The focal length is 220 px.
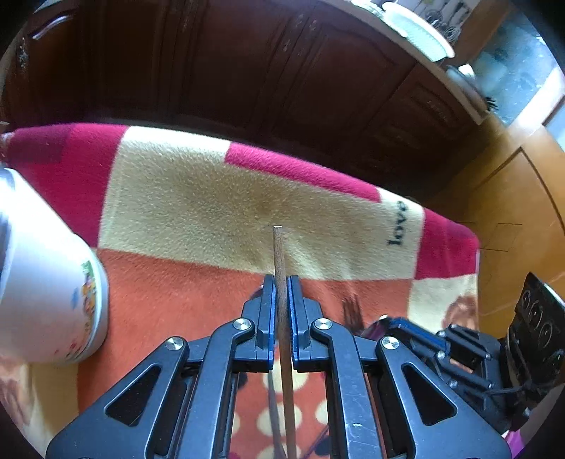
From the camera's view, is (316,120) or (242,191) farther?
(316,120)

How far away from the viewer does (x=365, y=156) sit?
948mm

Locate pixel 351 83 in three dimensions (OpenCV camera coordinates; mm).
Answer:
(266, -547, 638)

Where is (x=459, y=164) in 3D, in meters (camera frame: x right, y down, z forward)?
(0.899, -0.333, 0.777)

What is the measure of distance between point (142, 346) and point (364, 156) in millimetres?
1067

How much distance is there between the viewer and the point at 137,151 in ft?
0.46

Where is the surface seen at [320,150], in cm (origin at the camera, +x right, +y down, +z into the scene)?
(19.0, -37.1, 94.6)

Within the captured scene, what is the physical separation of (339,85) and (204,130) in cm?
59.6

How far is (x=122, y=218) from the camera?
0.467 feet

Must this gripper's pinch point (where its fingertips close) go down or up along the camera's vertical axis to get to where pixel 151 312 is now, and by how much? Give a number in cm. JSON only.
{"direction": "down", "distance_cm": 2.7}

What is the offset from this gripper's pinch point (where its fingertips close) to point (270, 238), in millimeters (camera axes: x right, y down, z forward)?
(-7, -28, 53)

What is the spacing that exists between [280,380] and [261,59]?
0.84 m

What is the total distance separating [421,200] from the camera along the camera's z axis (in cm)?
103.6

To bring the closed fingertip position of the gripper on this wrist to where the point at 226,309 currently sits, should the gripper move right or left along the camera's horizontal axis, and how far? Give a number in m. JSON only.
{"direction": "left", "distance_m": 0.042}

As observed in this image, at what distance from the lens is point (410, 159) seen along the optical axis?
91.1 cm

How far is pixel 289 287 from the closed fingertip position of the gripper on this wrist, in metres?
0.02

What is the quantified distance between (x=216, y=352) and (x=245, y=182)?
5.31 inches

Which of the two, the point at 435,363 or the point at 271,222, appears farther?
the point at 271,222

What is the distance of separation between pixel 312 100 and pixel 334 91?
0.09m

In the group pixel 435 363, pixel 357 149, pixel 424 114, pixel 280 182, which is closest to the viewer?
pixel 435 363

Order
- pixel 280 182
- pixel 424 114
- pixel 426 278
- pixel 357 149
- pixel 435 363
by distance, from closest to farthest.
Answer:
pixel 435 363 < pixel 280 182 < pixel 426 278 < pixel 424 114 < pixel 357 149

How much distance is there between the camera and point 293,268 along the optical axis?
7.35 inches

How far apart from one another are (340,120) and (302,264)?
0.81 meters

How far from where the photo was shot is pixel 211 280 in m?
0.17

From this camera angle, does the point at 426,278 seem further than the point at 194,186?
Yes

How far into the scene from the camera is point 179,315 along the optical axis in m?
0.14

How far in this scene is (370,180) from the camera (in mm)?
1084
